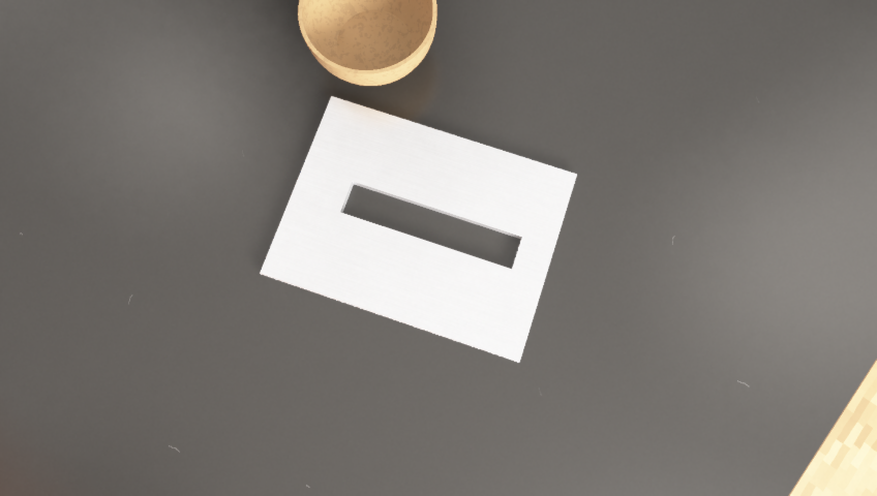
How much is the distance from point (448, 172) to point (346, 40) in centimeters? 14.7 cm
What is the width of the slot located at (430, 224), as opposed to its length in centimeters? 2.8 cm
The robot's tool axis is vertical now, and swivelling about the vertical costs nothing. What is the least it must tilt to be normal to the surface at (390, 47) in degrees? 0 deg
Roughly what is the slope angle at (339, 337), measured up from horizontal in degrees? 0 deg
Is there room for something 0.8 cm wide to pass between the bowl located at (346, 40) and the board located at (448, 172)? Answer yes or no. yes
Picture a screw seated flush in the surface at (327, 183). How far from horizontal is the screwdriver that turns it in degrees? 90 deg
